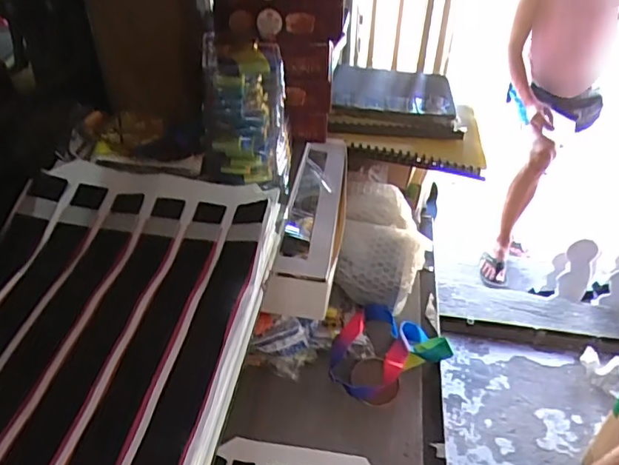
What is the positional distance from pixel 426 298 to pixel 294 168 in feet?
1.231

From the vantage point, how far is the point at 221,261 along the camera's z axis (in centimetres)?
42.1

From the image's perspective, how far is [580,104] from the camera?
2.052 meters

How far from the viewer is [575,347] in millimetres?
1747

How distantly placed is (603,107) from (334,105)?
1.615m

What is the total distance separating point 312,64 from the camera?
1.850 ft

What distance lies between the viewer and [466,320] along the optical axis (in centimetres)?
183.2

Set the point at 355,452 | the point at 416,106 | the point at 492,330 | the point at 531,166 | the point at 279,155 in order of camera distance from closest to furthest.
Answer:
the point at 279,155
the point at 355,452
the point at 416,106
the point at 492,330
the point at 531,166

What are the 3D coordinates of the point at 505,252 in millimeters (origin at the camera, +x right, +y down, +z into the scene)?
(796, 80, 2261)

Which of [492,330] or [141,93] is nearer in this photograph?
[141,93]

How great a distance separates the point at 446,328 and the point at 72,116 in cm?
149.8

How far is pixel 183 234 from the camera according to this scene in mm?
443

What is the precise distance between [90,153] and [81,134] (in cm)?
2.5

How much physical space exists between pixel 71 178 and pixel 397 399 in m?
0.459

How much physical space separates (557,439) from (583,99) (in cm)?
120.9

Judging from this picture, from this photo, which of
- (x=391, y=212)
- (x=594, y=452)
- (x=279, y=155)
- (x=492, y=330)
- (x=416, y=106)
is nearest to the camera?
(x=279, y=155)

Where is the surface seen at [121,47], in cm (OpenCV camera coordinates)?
(-18.5, -18.2, 54.7)

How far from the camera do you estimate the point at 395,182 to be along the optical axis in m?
0.851

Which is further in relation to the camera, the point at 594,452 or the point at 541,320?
the point at 541,320

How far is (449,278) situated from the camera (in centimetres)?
204.5

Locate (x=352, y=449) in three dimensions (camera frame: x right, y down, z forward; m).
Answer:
(0.049, 0.247, 0.633)

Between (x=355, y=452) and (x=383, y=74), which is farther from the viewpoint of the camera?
(x=383, y=74)

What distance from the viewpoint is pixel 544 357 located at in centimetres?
175.4
